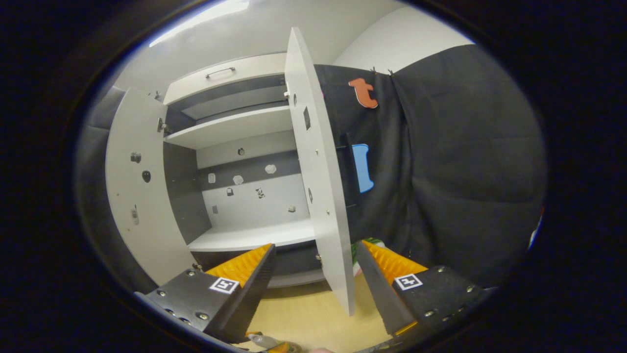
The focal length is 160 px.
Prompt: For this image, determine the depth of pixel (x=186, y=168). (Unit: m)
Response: 0.501

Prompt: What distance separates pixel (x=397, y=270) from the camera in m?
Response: 0.083

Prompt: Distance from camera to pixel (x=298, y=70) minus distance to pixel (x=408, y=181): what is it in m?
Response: -0.719

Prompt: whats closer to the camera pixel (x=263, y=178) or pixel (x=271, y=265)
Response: pixel (x=271, y=265)

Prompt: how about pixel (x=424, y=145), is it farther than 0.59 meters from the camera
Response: yes

